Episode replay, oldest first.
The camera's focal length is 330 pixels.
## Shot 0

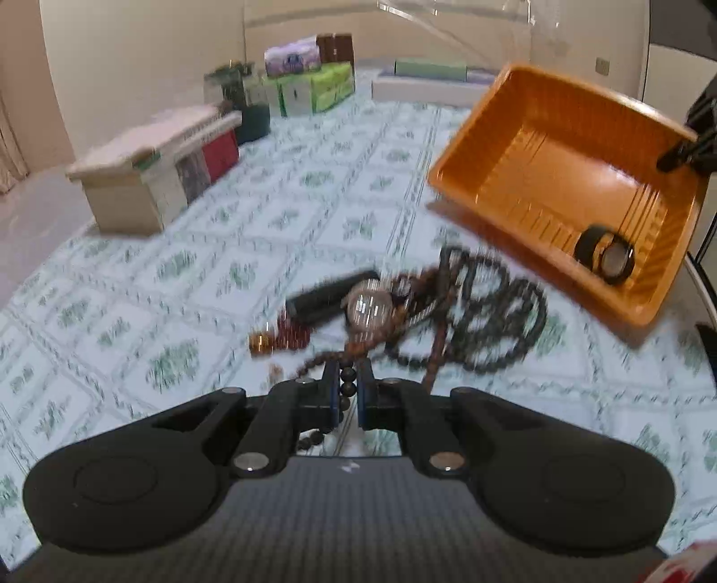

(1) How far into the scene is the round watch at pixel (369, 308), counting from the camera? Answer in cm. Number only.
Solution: 22.1
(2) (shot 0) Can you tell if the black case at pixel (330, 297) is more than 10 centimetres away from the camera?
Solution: yes
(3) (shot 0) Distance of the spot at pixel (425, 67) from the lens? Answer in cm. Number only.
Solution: 71.3
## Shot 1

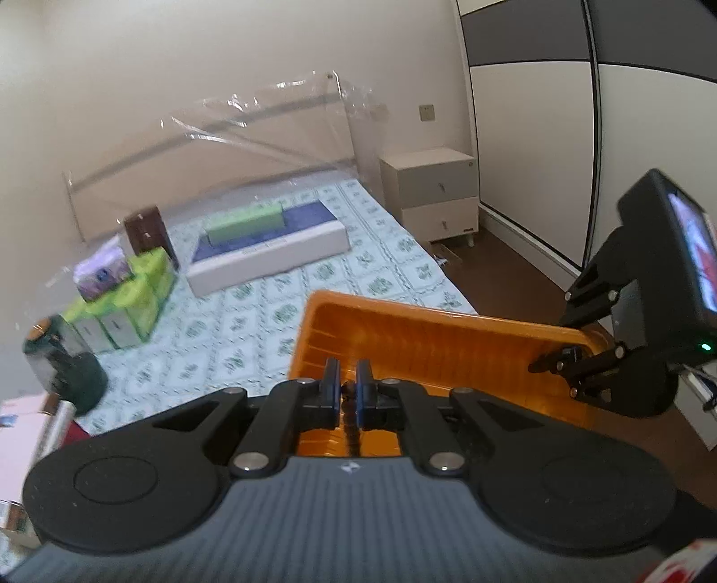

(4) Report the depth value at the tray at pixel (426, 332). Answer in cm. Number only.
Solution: 28.4
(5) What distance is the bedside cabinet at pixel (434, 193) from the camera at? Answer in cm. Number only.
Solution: 143.7
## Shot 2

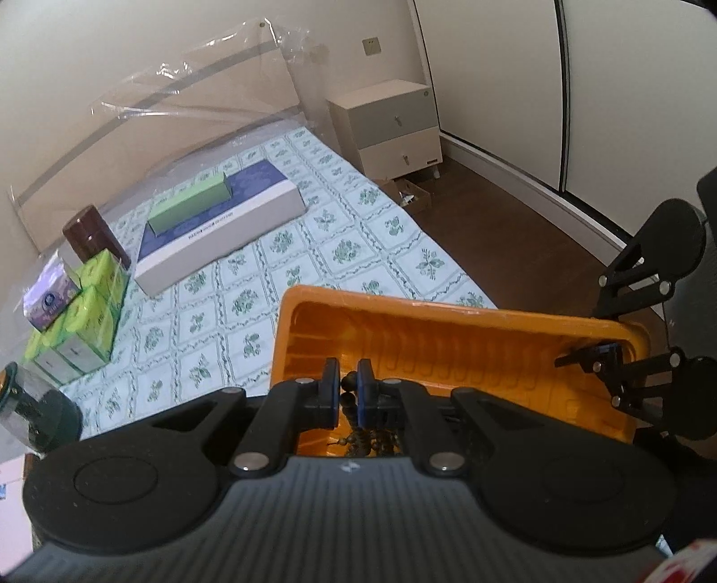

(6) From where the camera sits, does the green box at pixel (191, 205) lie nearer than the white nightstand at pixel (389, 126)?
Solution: yes
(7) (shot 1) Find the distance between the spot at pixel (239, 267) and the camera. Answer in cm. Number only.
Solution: 65.2
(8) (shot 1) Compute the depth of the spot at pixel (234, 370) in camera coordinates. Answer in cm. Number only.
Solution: 46.0
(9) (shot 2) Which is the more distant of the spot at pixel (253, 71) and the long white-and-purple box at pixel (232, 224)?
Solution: spot at pixel (253, 71)
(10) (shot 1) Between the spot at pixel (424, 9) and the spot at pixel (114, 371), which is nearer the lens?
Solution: spot at pixel (114, 371)
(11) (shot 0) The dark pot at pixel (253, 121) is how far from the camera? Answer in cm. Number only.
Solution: 55.1
